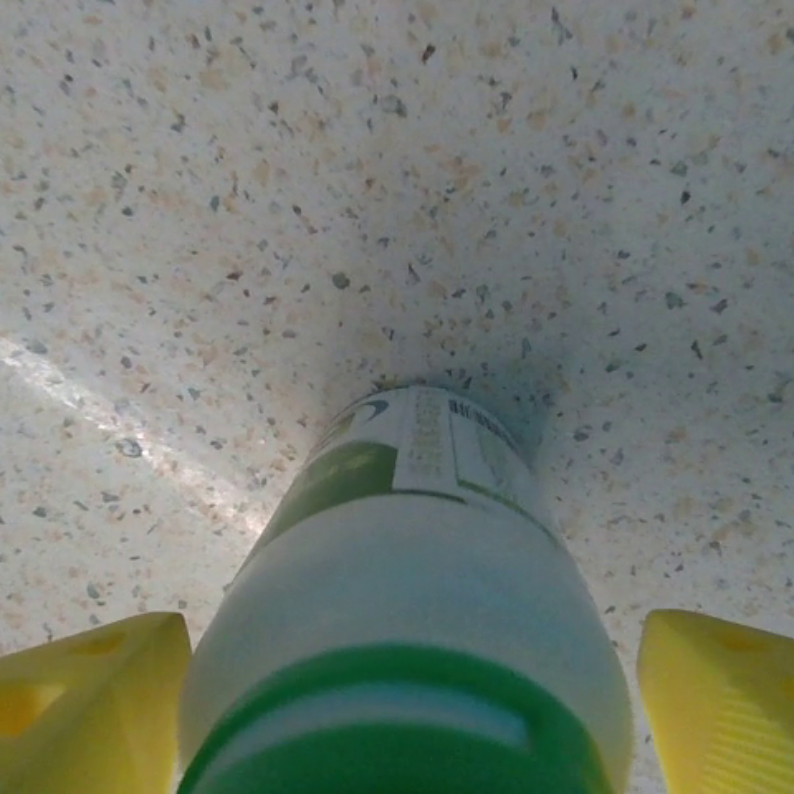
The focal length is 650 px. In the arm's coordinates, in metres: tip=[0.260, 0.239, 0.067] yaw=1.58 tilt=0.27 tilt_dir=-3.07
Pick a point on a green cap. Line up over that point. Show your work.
Green cap: at (402, 753)
Spot straight below the gripper: (417, 507)
Error right in the image ≈ 0.000 m
Error up in the image ≈ 0.018 m (measured in the arm's xy plane; from this camera angle, the point appears below the landing spot)
Image right, in the arm's axes = (cos(yaw), sin(yaw)) = (cos(1.58), sin(1.58)) = (-0.009, 1.000)
Image up, in the arm's axes = (-sin(yaw), cos(yaw)) = (-1.000, -0.009)
Move = error right × image right + error up × image up = 0.000 × (-0.009, 1.000) + 0.018 × (-1.000, -0.009) = (-0.018, 0.000) m
Goal = tip + move = (0.260, 0.239) + (-0.018, 0.000) = (0.242, 0.239) m
Length of the move = √((-0.018)² + 0.000²) = 0.018 m
Already lined up (within 0.02 m)? 0.018 < 0.02, so yes
